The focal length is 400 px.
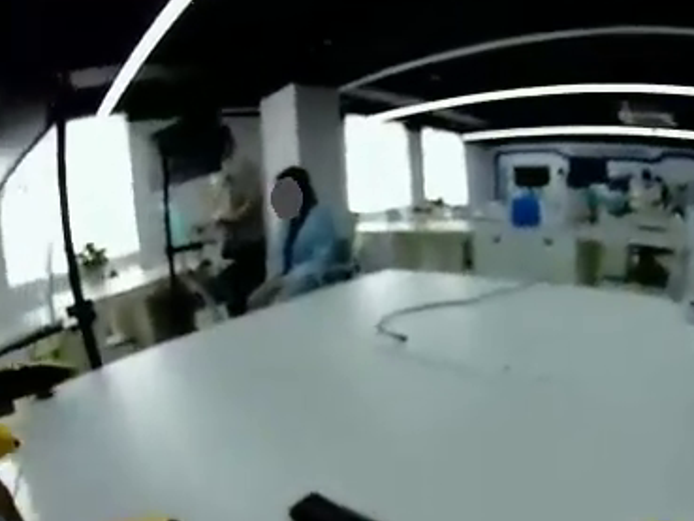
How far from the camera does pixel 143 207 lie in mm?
3265

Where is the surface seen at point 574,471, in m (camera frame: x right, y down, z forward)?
(0.201, 0.183, 0.275)

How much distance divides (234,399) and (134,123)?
3.62 m

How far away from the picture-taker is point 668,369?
1.372 ft

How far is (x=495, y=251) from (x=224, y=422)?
2.48 meters

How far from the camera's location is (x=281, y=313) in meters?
0.94

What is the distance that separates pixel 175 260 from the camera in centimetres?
210.3

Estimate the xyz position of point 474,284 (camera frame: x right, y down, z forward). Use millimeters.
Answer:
(342, 61, 1031)

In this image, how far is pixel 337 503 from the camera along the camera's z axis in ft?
0.96

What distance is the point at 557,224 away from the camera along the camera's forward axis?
9.122ft

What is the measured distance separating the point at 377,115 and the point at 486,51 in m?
1.78

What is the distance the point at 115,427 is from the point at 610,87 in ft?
15.79

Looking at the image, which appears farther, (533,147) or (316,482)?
(533,147)

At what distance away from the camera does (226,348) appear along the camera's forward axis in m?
0.73

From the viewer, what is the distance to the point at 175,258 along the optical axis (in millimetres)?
2102

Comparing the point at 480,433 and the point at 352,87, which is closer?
the point at 480,433

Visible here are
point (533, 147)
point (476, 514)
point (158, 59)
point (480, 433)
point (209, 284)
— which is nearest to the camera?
point (476, 514)

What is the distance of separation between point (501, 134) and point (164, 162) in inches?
185.70

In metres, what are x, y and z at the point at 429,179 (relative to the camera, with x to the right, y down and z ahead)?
(1.078, -1.109, 5.216)

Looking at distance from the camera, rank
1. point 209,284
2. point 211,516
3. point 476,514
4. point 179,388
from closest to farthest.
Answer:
point 476,514 < point 211,516 < point 179,388 < point 209,284

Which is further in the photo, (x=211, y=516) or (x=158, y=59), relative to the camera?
(x=158, y=59)

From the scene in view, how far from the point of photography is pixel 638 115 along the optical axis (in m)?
3.91

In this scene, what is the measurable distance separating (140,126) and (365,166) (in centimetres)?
264.8
